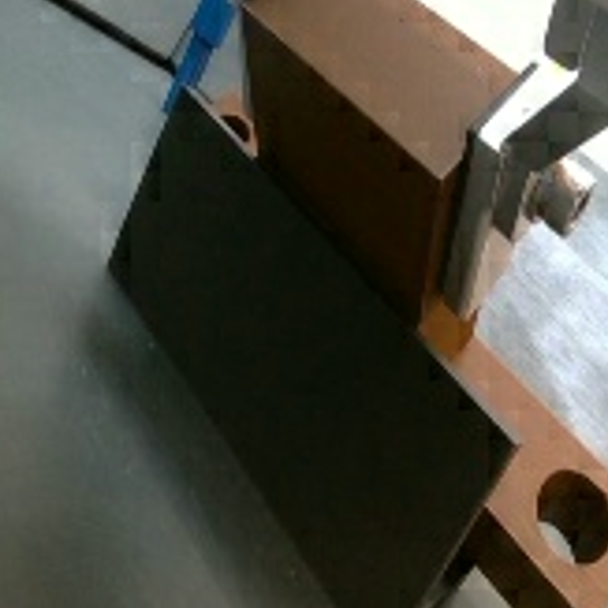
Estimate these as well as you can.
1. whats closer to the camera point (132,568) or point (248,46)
Point (132,568).
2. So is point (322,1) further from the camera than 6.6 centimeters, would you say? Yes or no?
Yes.
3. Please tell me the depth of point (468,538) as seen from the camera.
15.7 centimeters.
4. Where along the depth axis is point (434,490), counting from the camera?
12.5 centimeters.
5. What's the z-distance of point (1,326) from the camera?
13.2 centimeters.
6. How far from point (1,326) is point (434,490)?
9.9 centimeters.
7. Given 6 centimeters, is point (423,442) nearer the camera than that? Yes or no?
No.
